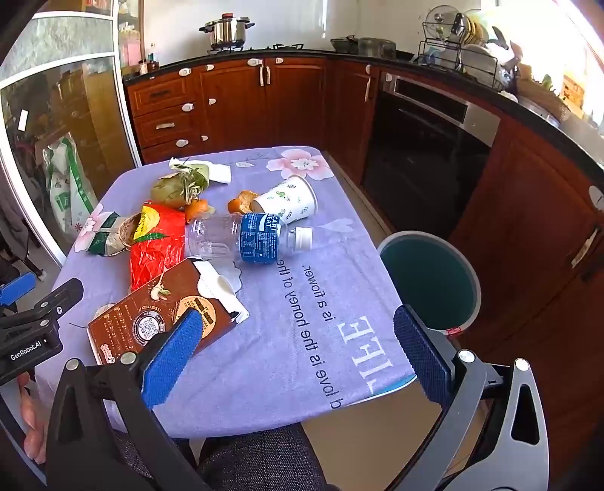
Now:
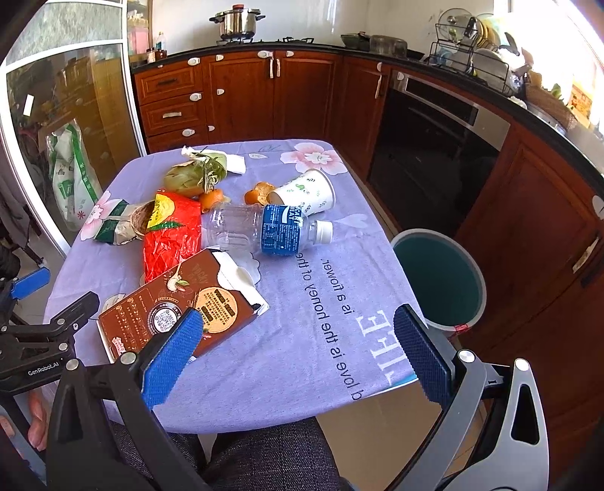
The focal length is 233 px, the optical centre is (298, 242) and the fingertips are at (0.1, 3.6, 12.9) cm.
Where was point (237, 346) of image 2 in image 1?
[219, 353]
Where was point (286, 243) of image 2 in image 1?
[264, 251]
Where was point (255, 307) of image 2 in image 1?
[233, 315]
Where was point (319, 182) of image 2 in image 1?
[300, 189]
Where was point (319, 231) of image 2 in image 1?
[298, 238]
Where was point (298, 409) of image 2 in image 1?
[277, 417]
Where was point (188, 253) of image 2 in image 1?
[171, 263]
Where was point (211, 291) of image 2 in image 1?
[191, 299]
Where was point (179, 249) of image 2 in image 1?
[163, 260]
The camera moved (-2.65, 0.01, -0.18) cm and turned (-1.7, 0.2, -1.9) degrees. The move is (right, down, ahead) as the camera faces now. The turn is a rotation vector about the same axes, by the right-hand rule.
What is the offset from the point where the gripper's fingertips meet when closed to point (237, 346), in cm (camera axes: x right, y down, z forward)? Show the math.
In image 1: (219, 353)
Lens distortion: too large to triangulate
Estimated depth ≈ 22.6 cm
Right of the camera ≈ -6.6 cm
Down from the camera ≈ 11.1 cm
Offset = (right, down, depth) - fingertips = (-6.6, 11.1, 22.6) - (0.1, 3.6, 12.9) = (-6.7, 7.5, 9.7) cm
Would closing now pinch that exact spot? no
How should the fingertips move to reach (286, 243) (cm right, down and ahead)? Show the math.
In image 1: (264, 251)
Lens distortion: small
Corrected for the turn = (264, 251) rotated by (1.7, -0.2, 1.9) degrees = (263, 243)
Shift in x = 263 - 286 = -23 px
Pixels from centre = 263 - 298 = -35 px
Depth = (focal length · move right - pixels from centre · move ahead) / shift = (233 · (-2.65) - (-35) · (-0.18)) / (-23) = (-617.45 - 6.3) / (-23) = -623.75 / (-23) = 27.1 cm
Right of the camera = (x - centre x) · depth / focal length = (286 - 298) · 27.1 / 233 = -1.4 cm
Down from the camera = (y - centre y) · depth / focal length = (243 - 242) · 27.1 / 233 = 0.1 cm
Offset = (right, down, depth) - fingertips = (-1.4, 0.1, 27.1) - (0.1, 3.6, 12.9) = (-1.5, -3.5, 14.2) cm
Would closing now pinch that exact spot? no
